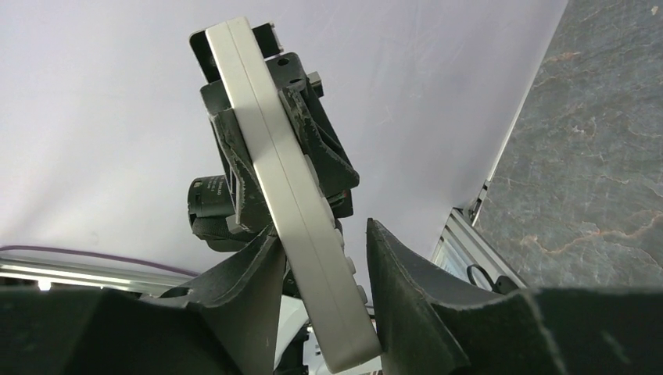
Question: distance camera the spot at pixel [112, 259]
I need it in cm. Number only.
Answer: 71.3

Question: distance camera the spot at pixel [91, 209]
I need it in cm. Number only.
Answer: 66.3

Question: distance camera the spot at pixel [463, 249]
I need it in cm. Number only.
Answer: 67.0

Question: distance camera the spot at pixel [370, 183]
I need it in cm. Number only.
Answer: 69.6

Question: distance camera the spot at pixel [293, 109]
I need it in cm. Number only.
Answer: 11.9

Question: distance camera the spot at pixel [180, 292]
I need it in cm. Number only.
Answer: 7.4

